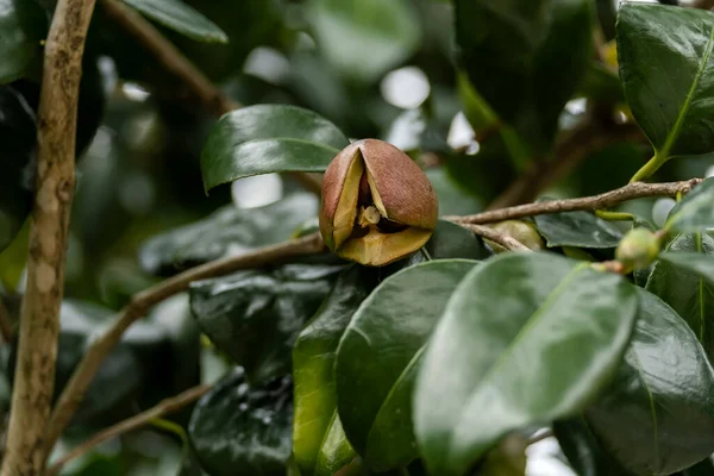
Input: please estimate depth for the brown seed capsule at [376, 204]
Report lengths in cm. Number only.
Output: 30.1
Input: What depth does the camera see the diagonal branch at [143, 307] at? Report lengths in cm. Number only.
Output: 39.3
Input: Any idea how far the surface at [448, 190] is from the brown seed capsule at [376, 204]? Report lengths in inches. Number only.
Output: 8.7
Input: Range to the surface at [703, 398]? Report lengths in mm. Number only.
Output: 283
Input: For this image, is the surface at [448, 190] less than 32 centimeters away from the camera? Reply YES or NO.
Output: NO
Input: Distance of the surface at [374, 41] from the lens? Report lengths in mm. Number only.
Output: 519
